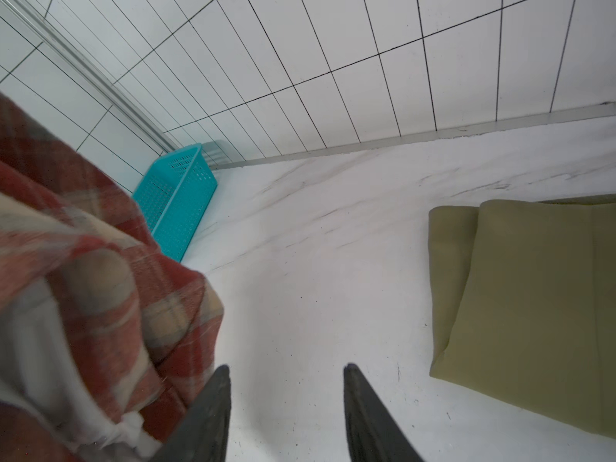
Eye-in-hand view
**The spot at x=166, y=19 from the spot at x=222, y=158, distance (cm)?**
Roughly 35.8 cm

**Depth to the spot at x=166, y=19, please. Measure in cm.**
Roughly 43.4 cm

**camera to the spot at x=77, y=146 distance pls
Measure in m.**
Roughly 0.605 m

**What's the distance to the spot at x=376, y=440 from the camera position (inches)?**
Roughly 2.5 in

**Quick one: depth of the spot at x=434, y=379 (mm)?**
Roughly 286 mm

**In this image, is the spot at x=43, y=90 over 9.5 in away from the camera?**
Yes

